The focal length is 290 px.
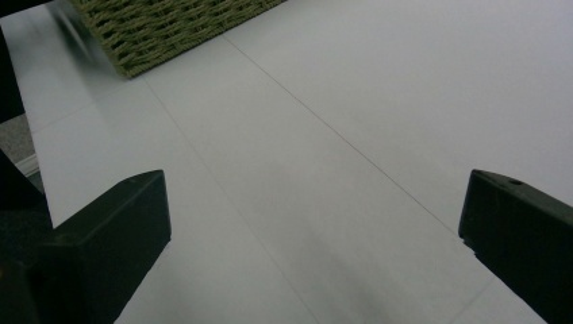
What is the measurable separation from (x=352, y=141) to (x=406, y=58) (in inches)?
4.19

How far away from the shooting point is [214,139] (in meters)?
0.231

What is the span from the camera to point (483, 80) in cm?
23.6

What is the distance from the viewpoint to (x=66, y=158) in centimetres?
23.7

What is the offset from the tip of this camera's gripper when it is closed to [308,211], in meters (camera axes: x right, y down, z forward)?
(0.006, 0.025, 0.076)

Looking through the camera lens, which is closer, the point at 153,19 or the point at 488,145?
the point at 488,145

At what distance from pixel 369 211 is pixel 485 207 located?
103mm

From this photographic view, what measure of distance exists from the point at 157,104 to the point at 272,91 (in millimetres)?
103

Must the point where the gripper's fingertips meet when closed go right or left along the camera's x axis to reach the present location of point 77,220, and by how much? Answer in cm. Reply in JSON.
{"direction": "left", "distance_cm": 5.3}

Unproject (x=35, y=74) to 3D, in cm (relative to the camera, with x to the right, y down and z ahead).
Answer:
(-26.4, -9.1, 30.7)

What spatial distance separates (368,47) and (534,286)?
0.812 feet

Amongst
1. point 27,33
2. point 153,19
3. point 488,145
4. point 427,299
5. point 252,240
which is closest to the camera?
point 427,299

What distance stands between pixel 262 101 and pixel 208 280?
0.476 ft

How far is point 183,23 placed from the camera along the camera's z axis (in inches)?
11.02

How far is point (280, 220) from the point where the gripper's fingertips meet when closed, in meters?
0.082

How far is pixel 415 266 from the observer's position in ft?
0.533

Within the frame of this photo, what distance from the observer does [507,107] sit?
21.8cm

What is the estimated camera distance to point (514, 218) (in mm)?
74

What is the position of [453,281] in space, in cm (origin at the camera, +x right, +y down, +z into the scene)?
(9.0, 6.4, 15.6)

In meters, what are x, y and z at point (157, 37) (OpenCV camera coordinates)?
(-0.121, -0.117, 0.275)

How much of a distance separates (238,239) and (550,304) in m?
0.148

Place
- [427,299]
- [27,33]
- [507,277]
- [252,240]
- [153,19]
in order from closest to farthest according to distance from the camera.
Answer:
[507,277]
[427,299]
[252,240]
[153,19]
[27,33]

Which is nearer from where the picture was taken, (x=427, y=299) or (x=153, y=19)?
(x=427, y=299)

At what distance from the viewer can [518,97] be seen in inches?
8.73

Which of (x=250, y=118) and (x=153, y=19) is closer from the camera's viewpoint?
(x=250, y=118)

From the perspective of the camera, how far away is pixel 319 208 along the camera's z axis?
18.8cm

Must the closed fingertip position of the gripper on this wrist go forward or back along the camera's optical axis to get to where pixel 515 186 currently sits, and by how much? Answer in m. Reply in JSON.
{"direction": "back", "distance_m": 0.035}
